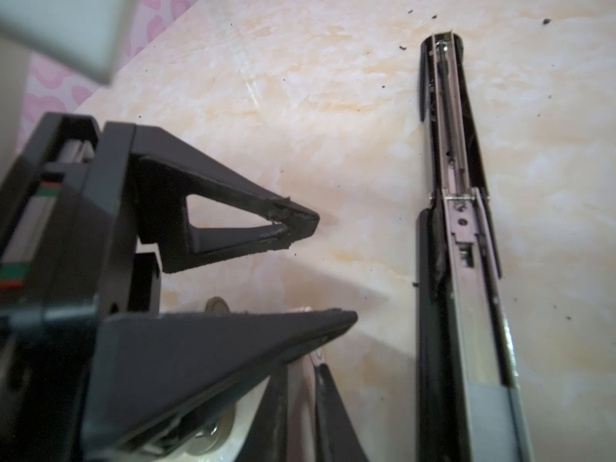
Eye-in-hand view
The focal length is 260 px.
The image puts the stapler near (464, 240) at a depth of 11.4 cm.
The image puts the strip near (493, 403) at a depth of 8.4 cm.
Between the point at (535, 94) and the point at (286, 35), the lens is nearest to the point at (535, 94).
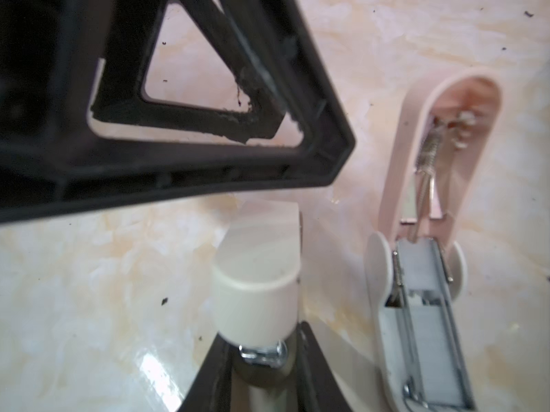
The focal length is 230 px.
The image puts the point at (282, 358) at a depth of 9.3 cm.
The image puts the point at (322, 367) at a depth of 7.0 cm.
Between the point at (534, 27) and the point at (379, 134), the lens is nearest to the point at (379, 134).
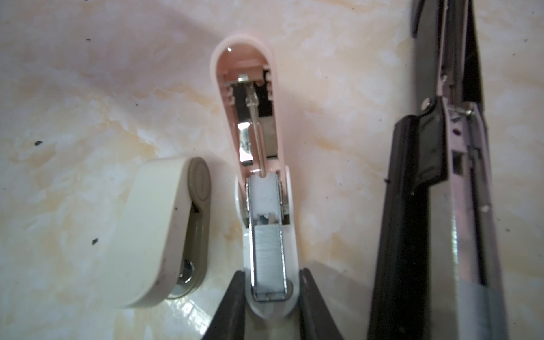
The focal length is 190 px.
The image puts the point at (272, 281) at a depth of 8.3 cm.
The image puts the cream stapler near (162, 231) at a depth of 7.7 cm.
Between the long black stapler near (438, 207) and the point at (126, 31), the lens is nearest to the long black stapler near (438, 207).
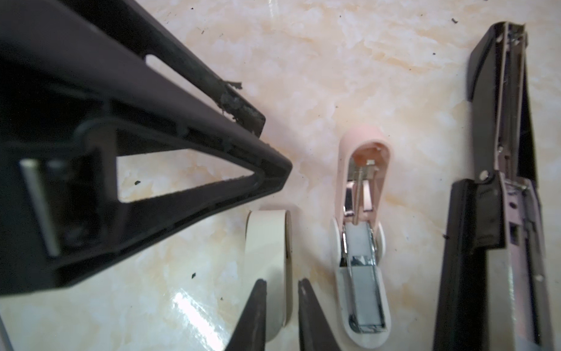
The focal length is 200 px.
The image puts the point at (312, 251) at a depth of 14.0 cm.
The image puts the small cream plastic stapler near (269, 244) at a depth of 11.3 cm.
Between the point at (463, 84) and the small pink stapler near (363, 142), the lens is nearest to the small pink stapler near (363, 142).
